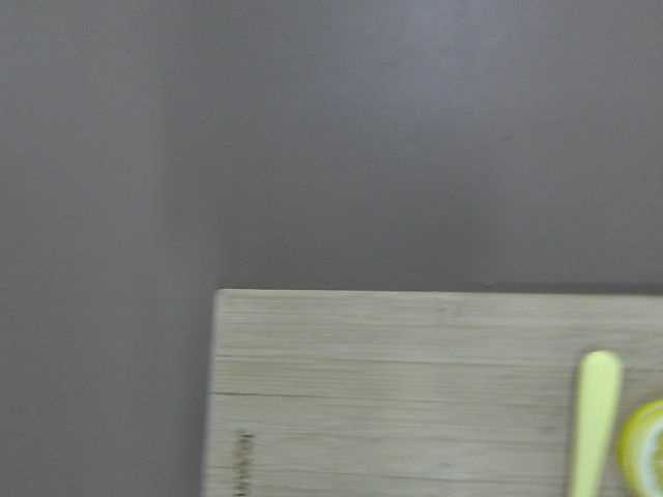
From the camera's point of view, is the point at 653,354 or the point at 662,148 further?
the point at 662,148

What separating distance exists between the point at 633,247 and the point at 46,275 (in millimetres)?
384

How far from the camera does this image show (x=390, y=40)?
12.47 inches

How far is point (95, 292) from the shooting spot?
12.64 inches

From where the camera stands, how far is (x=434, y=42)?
0.32m

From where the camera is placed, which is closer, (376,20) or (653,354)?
(653,354)

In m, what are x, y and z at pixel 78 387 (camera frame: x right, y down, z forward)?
(-0.169, 0.094, 0.318)

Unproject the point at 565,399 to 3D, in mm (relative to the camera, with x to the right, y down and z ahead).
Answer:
(137, 89, 280)

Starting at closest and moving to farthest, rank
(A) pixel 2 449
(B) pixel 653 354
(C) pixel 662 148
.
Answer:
(B) pixel 653 354, (C) pixel 662 148, (A) pixel 2 449

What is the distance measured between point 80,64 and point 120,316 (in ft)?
0.58

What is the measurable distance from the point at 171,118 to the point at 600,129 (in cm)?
28.1

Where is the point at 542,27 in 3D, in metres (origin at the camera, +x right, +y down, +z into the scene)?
(0.137, -0.143, 0.310)

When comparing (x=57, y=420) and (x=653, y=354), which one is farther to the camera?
(x=57, y=420)

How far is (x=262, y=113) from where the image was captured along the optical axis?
320mm

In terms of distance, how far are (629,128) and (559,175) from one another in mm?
53

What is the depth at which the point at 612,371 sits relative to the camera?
274mm

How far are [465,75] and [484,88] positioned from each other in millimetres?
15

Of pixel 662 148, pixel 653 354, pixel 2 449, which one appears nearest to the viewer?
pixel 653 354

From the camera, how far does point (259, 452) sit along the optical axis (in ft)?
0.95

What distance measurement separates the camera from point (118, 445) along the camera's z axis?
315 mm

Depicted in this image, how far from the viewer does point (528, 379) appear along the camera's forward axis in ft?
0.93

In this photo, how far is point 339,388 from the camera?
29.0 cm

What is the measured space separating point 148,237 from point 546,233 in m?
0.26
